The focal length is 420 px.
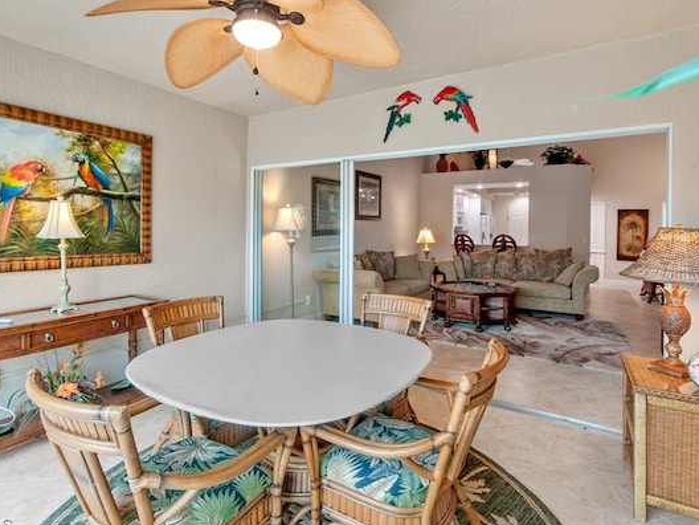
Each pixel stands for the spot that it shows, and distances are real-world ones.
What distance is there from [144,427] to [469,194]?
24.8 ft

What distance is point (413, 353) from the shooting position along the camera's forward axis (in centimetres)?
192

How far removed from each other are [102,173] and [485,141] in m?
2.92

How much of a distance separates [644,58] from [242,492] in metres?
3.23

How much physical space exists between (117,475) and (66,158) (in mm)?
2420

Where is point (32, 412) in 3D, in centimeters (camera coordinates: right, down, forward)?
(-202, 96, 265)

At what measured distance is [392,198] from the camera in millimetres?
6521

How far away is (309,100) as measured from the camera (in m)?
2.19

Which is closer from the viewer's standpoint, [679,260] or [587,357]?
[679,260]

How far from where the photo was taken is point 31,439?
95.5 inches

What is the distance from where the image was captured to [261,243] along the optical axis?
444 cm

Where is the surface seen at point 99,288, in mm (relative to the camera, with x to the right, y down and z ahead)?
(-1927, 198, 3202)

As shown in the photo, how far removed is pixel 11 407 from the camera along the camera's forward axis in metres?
2.74

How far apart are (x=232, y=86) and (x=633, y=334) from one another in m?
5.34

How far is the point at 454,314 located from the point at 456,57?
3.39 meters

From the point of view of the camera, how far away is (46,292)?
2887mm

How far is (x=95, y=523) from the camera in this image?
126 centimetres

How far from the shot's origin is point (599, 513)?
199 centimetres

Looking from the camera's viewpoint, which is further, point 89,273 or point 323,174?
point 323,174

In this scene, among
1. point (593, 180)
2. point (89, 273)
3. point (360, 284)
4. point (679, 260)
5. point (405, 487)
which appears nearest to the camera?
point (405, 487)

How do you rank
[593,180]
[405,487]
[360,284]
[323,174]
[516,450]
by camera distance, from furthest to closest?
[593,180] > [360,284] > [323,174] > [516,450] > [405,487]

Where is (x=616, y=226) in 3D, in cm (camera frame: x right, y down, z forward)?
(604, -83, 953)

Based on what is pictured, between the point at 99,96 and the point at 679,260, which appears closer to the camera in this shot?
the point at 679,260
